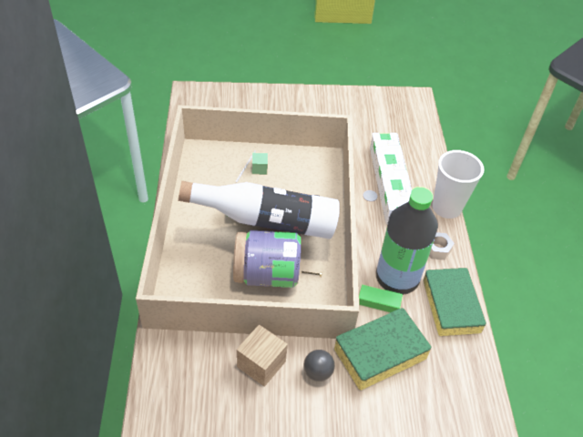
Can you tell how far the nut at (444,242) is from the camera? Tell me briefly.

From the lens, the nut at (444,242) is about 1075 millimeters away.

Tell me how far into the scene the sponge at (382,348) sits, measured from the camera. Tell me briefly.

From the lens, the sponge at (382,348) is about 918 millimeters away.

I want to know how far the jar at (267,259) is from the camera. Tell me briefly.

The distance between the lens and the jar at (267,259) is 955 millimeters.

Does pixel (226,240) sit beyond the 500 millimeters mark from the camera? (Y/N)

Y.

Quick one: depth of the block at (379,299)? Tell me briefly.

From the viewpoint of this photo, the block at (379,299) is 988 millimeters away.

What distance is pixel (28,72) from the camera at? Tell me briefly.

Relative to the camera, pixel (28,72) sits at a depth of 1095 millimeters.

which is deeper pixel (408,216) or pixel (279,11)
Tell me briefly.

Of pixel (408,216) and pixel (279,11), the camera is farther from pixel (279,11).

